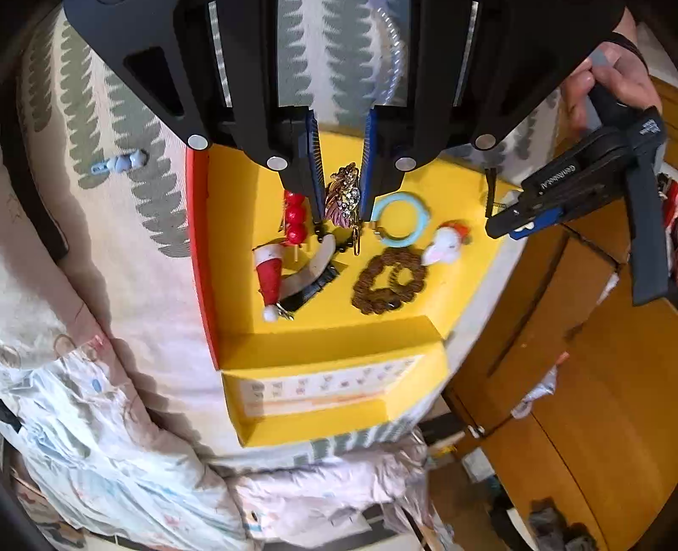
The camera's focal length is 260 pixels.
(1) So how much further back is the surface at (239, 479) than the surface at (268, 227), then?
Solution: 38.0 cm
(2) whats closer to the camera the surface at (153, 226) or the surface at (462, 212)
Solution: the surface at (153, 226)
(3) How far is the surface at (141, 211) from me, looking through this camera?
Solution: 18.0 cm
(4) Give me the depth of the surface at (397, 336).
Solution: 37.1 cm
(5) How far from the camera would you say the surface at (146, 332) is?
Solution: 25.5 cm
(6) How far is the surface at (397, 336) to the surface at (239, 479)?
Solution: 73.5 cm
